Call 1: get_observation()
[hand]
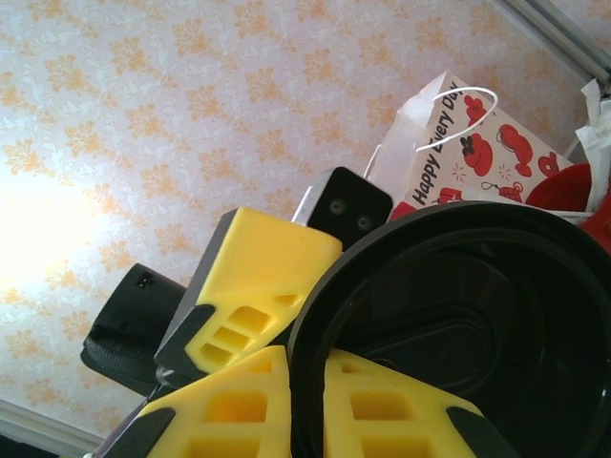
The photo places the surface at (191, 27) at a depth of 21.6 inches.
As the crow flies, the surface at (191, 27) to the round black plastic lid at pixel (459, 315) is 23.1 inches.
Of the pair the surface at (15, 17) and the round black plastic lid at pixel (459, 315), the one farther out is the surface at (15, 17).
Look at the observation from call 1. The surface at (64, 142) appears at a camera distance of 22.0 inches.
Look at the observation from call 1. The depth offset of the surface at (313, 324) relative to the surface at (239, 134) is -19.8 inches.
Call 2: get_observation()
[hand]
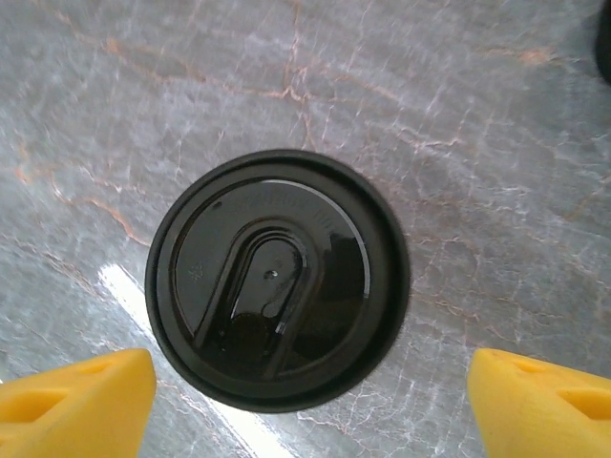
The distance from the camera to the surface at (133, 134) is 9.3 inches.
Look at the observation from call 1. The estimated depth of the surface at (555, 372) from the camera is 4.2 inches.
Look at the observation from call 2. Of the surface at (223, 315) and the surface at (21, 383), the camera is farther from the surface at (223, 315).
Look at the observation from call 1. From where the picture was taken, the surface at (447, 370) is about 4.5 inches away.
